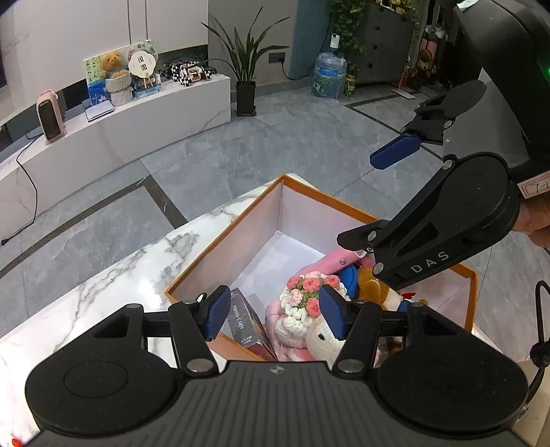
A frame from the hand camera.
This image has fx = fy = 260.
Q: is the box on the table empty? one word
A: No
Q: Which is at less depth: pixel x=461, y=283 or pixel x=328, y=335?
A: Pretty sure it's pixel x=328, y=335.
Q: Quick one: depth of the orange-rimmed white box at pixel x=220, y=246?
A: The depth is 26.0 centimetres.
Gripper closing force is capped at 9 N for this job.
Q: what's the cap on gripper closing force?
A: The gripper closing force is capped at 9 N.
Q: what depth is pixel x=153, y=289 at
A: Estimated at 32.8 centimetres.
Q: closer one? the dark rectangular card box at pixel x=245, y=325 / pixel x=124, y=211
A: The dark rectangular card box at pixel x=245, y=325 is the nearer one.
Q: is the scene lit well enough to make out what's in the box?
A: Yes, the lighting is bright and even enough to see the items in the box clearly.
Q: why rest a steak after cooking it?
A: So it keeps its juices
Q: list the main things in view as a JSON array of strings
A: ["open box", "soft toys", "dark rectangular package", "black gripper", "black robot arm", "potted plant", "large water bottle", "white table"]
